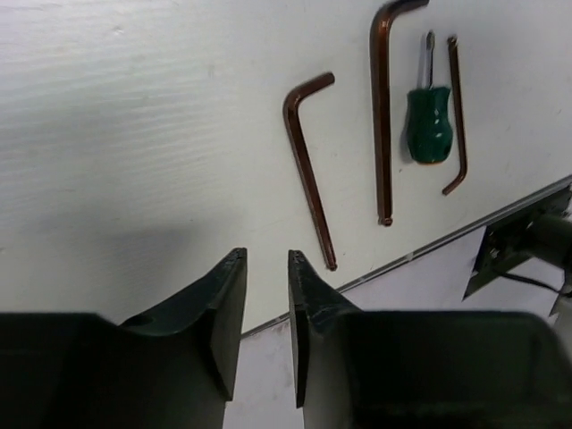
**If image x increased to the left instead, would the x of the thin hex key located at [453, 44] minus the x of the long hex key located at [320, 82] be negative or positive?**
Negative

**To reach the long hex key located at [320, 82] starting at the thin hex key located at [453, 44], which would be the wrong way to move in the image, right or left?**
Right

